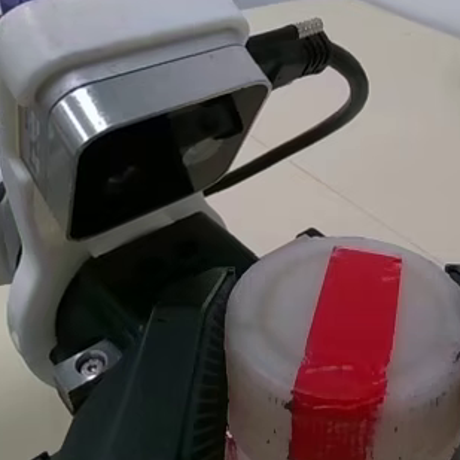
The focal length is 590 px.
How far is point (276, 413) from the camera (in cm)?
7.9
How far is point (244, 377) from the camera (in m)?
0.08
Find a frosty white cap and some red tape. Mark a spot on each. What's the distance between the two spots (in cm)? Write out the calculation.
Frosty white cap: at (353, 334), depth ≈ 8.3 cm
Red tape: at (340, 387), depth ≈ 7.6 cm
Difference in the image plane ≈ 0.6 cm
Depth difference = 8.3 - 7.6 = 0.7 cm
Straight-line distance = sqrt(difference in the image plane^2 + depth difference^2) = sqrt(0.6^2 + 0.7^2) = 0.9 cm
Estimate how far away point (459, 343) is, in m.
0.08
